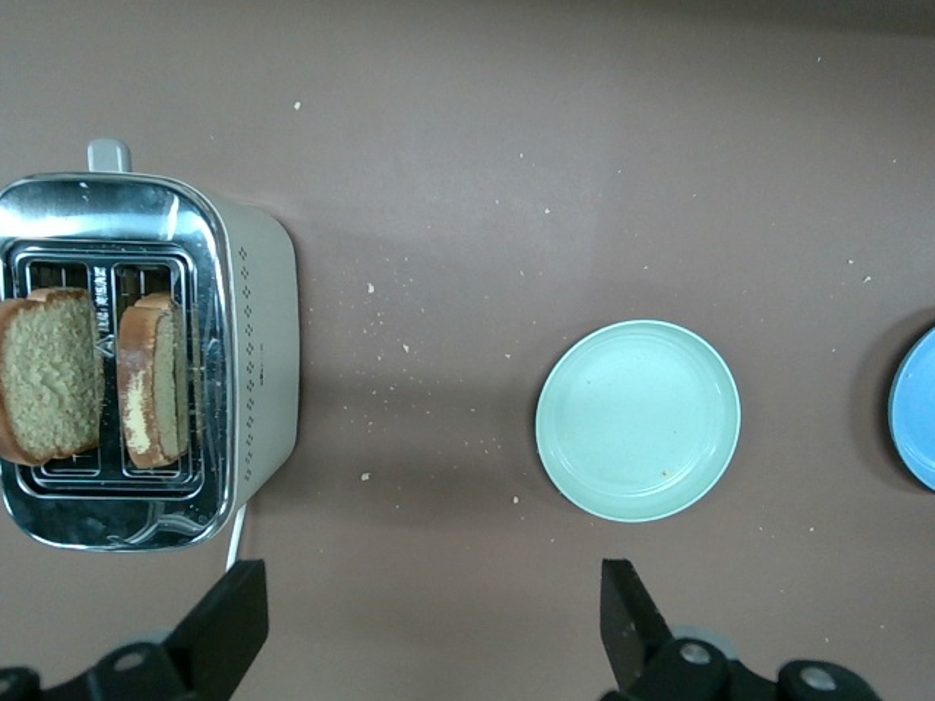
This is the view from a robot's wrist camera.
the slice at <50, 361> lateral offset from the gripper axis: left: 9.8 in
closer to fingertips, the plate at <637, 415> vs the toaster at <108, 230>: the toaster
gripper advance to level with the slice at <50, 361>: 7.3 in
Fingers up or down in cam image for the slice at <50, 361>: up
